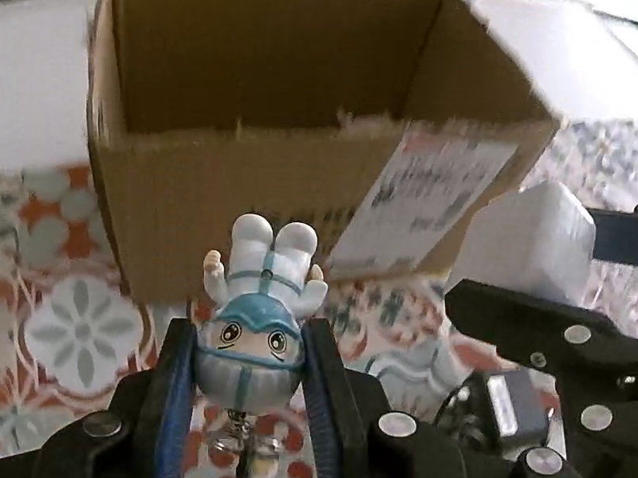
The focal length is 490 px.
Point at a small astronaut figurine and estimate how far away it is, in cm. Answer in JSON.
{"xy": [251, 358], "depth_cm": 10.5}
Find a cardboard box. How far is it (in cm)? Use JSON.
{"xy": [246, 88], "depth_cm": 35.5}
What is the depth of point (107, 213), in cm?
22.3
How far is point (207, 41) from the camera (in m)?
0.315
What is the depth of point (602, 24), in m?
0.670
